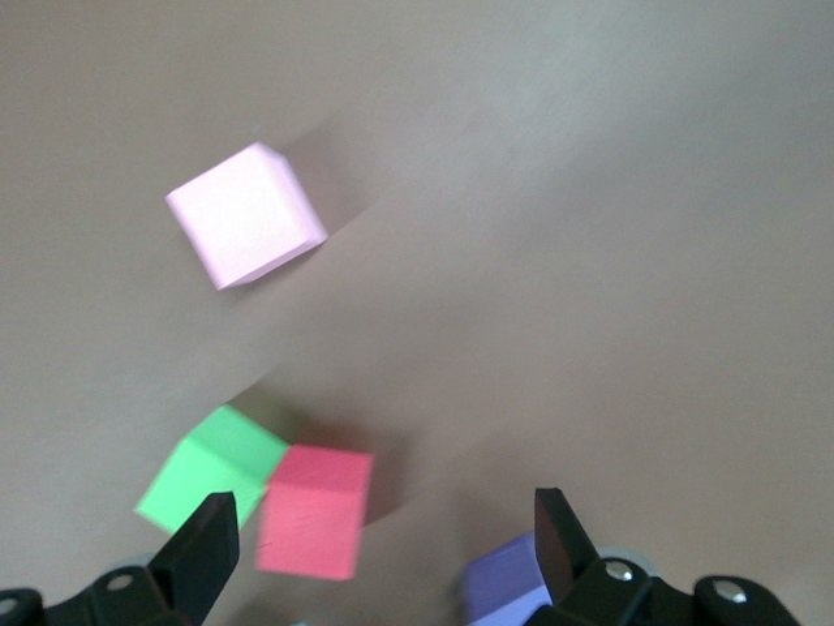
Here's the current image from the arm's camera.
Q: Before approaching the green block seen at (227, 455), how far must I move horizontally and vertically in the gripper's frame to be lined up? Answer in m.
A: 0.111 meters to the left and 0.049 meters down
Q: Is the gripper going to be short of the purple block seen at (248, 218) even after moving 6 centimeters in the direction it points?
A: Yes
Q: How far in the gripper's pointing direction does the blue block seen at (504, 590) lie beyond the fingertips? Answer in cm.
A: 16.1 centimeters
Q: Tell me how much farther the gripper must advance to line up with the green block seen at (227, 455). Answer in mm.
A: 155 millimeters
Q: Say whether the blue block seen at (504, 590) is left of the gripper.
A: No
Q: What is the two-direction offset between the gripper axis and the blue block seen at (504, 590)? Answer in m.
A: 0.070 meters to the right and 0.147 meters down
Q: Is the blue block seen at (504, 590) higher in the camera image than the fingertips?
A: No
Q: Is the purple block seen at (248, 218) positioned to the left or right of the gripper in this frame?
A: Left
